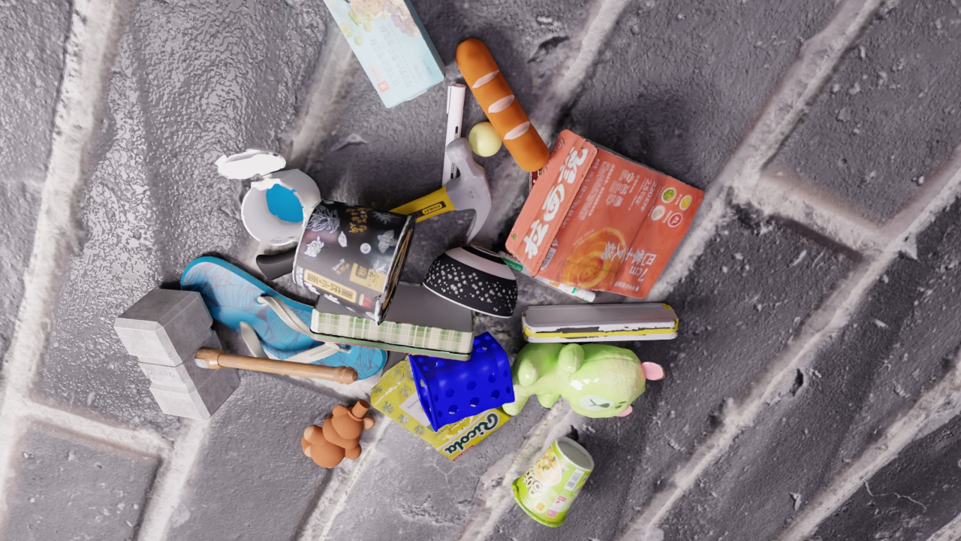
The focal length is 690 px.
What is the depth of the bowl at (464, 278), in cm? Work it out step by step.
Edges: (431, 263), (517, 299)
True size across the view ~ 11.7 cm
Size in the image = sqrt((517 - 431)**2 + (299 - 263)**2) = 93 px
Distance from the camera = focal length * true size / size in the image = 690 * 11.7 / 93 = 86.8 cm
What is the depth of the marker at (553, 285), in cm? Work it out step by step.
Edges: (498, 255), (594, 299)
True size across the view ~ 14.0 cm
Size in the image = sqrt((594 - 498)**2 + (299 - 255)**2) = 106 px
Distance from the camera = focal length * true size / size in the image = 690 * 14.0 / 106 = 91.1 cm
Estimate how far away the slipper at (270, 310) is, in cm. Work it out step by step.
Edges: (182, 273), (374, 375)
True size across the view ~ 29.4 cm
Size in the image = sqrt((374 - 182)**2 + (375 - 273)**2) = 217 px
Distance from the camera = focal length * true size / size in the image = 690 * 29.4 / 217 = 93.5 cm
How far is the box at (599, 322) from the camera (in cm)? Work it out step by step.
Edges: (522, 324), (678, 320)
True size across the view ~ 21.2 cm
Size in the image = sqrt((678 - 522)**2 + (324 - 320)**2) = 156 px
Distance from the camera = focal length * true size / size in the image = 690 * 21.2 / 156 = 93.8 cm
